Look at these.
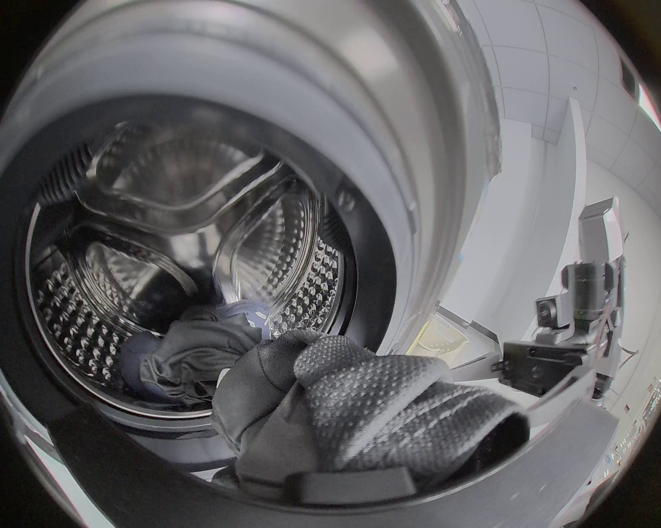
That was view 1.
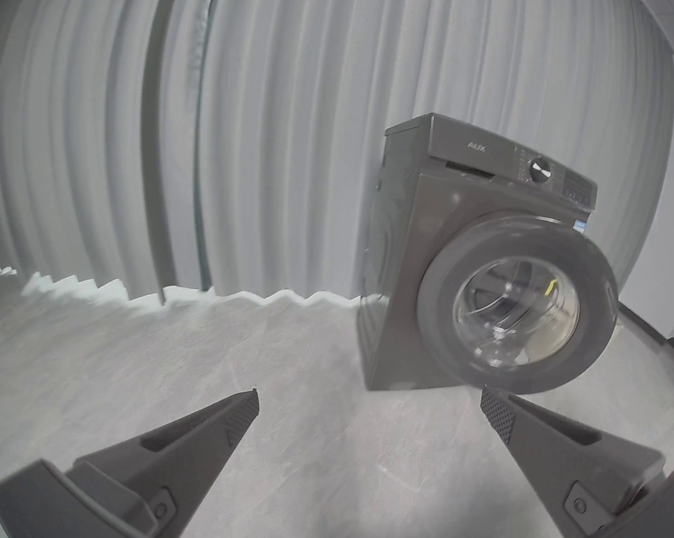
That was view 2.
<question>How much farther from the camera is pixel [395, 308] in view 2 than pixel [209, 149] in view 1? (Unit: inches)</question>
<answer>14.7</answer>
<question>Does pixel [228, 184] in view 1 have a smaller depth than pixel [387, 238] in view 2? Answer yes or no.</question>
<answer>Yes</answer>
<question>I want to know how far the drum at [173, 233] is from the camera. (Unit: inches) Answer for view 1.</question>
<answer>9.2</answer>
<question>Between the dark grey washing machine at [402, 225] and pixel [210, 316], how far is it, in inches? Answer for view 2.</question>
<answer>38.3</answer>
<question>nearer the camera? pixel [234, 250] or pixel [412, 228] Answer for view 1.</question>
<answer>pixel [412, 228]</answer>
